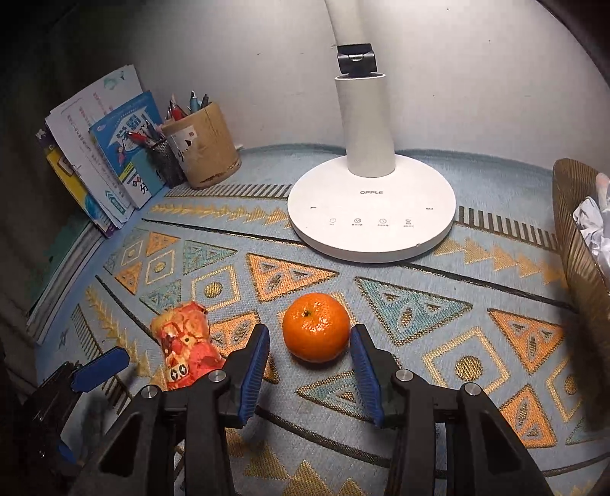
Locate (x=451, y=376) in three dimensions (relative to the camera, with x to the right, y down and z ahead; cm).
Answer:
(8.4, 6.2, 10.9)

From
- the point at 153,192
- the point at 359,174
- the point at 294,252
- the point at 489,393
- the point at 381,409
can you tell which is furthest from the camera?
the point at 153,192

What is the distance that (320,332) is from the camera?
11.5cm

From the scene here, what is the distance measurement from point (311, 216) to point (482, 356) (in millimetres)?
168

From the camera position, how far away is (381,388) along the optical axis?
0.072 m

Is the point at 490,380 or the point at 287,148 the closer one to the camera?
the point at 490,380

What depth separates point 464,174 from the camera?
0.210 m

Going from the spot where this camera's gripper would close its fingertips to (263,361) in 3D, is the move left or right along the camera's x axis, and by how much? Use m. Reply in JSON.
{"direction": "left", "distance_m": 0.022}

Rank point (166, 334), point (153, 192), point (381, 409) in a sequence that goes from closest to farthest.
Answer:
point (381, 409) < point (166, 334) < point (153, 192)

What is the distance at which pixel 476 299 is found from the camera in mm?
132

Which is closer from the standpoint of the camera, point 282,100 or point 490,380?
point 490,380

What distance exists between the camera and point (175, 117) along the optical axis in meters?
0.234

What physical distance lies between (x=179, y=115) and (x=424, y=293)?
0.356 metres

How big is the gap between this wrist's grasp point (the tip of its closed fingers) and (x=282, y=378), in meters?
0.035

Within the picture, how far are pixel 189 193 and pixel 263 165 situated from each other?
0.430 feet

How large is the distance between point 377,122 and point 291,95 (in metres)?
0.151

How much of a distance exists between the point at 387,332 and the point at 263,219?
164 mm

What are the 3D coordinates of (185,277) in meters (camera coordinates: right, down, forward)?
(-0.121, 0.006, 0.211)

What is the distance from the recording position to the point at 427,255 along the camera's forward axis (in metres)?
0.164

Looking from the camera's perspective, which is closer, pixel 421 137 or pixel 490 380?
pixel 490 380

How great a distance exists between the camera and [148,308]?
0.198 meters

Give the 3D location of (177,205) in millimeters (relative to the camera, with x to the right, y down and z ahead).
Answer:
(-206, -103, 321)

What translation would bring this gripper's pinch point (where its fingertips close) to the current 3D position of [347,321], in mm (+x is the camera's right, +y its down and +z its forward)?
(21, -9, -5)

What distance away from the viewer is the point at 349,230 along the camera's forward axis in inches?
6.87

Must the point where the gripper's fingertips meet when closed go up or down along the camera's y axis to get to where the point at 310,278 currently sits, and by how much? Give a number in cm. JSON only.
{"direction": "up", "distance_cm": 3.1}

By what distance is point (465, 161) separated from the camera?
210 millimetres

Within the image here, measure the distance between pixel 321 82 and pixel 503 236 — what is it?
0.856ft
